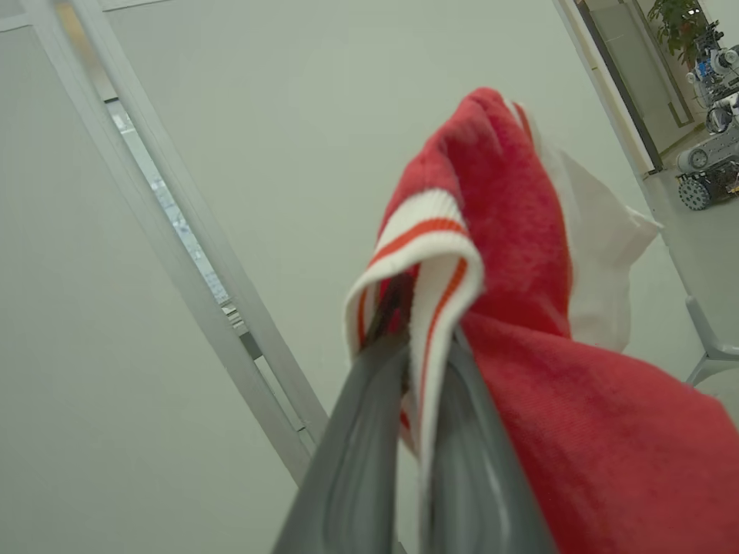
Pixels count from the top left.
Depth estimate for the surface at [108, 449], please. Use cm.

About 49.2 cm.

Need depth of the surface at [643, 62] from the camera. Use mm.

About 3075 mm.

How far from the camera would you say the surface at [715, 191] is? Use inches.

About 78.8 in.

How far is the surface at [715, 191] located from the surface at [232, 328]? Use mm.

About 2722 mm.

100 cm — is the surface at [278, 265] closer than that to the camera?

Yes.

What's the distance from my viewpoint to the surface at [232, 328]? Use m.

About 0.562 m.

